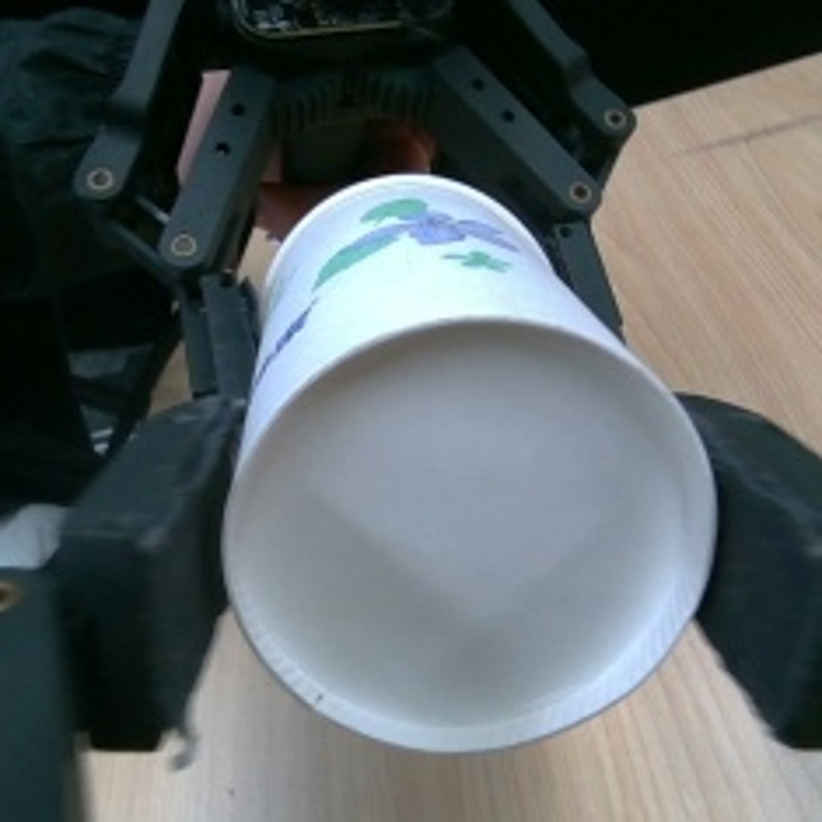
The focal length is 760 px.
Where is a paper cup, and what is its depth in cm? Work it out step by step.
Position in the image: (466, 522)
Endpoints: (244, 431), (710, 512)
Span in the image = sqrt((710 - 244)^2 + (512 - 431)^2) = 473 px
Real span ≈ 4.9 cm
Depth = focal length * real span / span in the image = 760 * 4.9 / 473 = 7.9 cm
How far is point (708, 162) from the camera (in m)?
0.414
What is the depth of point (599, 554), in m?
0.080
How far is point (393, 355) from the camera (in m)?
0.073
